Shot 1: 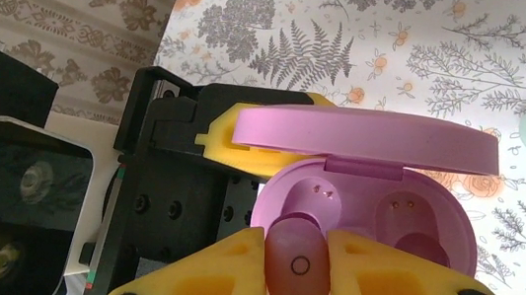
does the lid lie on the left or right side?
Right

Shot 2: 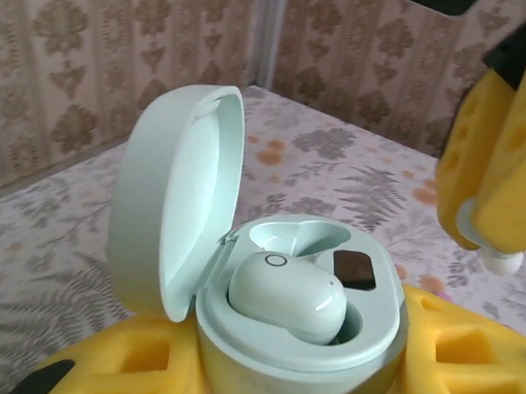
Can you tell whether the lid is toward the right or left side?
Left

